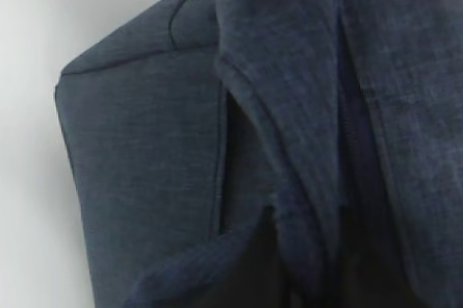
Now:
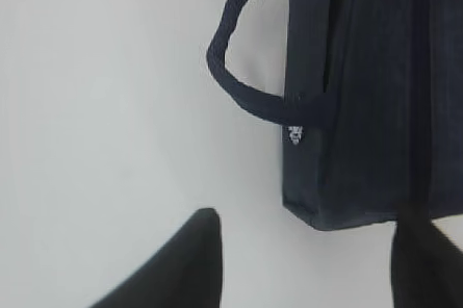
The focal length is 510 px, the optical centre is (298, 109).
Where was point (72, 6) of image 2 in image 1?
out of view
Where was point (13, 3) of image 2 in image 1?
out of view
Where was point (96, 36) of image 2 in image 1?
out of view
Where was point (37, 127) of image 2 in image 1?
out of view
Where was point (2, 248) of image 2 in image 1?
out of view
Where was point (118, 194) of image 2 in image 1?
out of view
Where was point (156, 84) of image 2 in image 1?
out of view
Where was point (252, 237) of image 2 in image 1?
out of view
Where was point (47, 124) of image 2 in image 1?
out of view
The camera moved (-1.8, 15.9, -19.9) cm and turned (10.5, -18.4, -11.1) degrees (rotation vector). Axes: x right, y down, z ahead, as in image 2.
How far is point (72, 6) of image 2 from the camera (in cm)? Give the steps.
In image 1: out of view, so can't triangulate
Depth ≈ 46.2 cm
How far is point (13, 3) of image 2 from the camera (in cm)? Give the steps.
In image 1: out of view, so can't triangulate
Depth ≈ 45.9 cm
